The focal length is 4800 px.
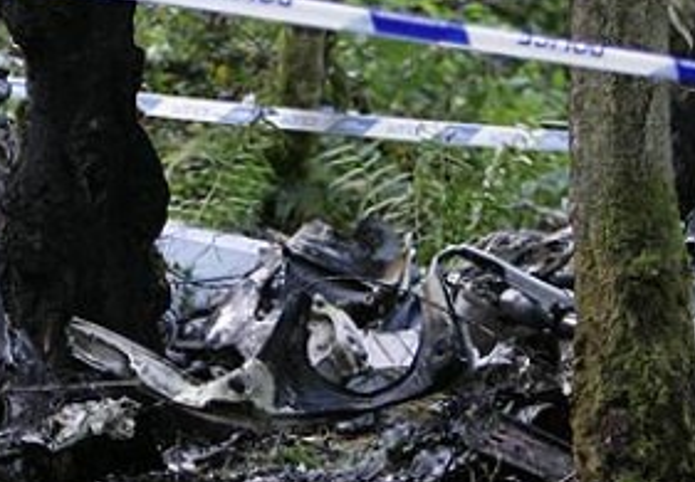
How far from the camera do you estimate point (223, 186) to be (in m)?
22.7

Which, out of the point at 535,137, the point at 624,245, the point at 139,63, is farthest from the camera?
the point at 535,137

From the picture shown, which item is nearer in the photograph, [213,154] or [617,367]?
[617,367]

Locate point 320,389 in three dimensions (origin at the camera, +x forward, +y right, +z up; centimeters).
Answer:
(1506, -9, -47)

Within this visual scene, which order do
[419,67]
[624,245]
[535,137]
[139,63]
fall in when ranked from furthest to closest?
[419,67]
[535,137]
[139,63]
[624,245]

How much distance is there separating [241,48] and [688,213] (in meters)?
8.24

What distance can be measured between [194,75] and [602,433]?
1359 cm

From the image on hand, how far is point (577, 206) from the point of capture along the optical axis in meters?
13.0

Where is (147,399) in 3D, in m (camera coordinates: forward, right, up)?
(14.31, -0.60, -0.47)

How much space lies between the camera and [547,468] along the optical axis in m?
15.2

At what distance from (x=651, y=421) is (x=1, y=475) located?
6.56 feet

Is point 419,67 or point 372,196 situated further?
point 419,67

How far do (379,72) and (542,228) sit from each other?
721 centimetres

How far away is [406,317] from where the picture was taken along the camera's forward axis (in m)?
17.3

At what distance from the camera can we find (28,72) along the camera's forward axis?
15.5 m

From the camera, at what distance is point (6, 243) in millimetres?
15358

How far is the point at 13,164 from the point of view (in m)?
15.8

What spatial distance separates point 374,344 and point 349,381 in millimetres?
1036

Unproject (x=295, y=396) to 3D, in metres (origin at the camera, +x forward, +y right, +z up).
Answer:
(14.88, -0.16, -0.48)

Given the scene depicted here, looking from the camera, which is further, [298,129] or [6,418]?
[298,129]

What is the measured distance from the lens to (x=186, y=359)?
54.2ft

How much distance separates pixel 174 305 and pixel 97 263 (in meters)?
2.46

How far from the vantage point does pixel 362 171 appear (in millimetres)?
23523
